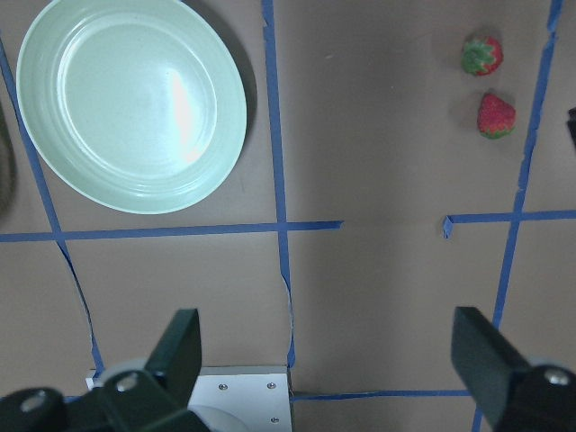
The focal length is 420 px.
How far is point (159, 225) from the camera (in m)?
0.438
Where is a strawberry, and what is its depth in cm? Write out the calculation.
Location: (482, 56)
Endpoints: (462, 56), (502, 56)
Size in pixels = 502 − 462 = 40 px
Physical size ≈ 3.1 cm
Distance from the camera = focal length × physical size / size in pixels = 420 × 3.1 / 40 = 32.5 cm
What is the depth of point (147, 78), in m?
0.371
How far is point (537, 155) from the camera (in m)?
0.399
